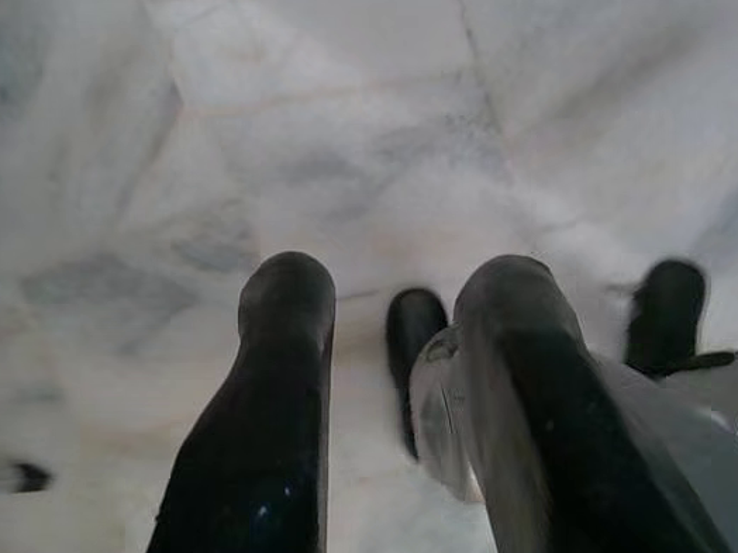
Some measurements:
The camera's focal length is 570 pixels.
What's the camera depth reading for the spot at pixel x=310, y=176 in centimetres? Round it.
~58 cm

From where this photo was taken, how far away is the spot at pixel x=661, y=11 in centimetres? Round it.
~58 cm

Let me know the depth of the spot at pixel x=588, y=300. Report lengths in centimetres. Round it.
~61 cm

camera to the spot at pixel x=404, y=203 distance pls
Report lengths in centimetres. Round it.
~58 cm

Please tell me the depth of the spot at pixel x=213, y=185 as seen from the camera. Report lengths in centimetres. Round it.
~58 cm

depth of the spot at pixel x=328, y=127
Report lengths in centimetres. Round it.
~58 cm

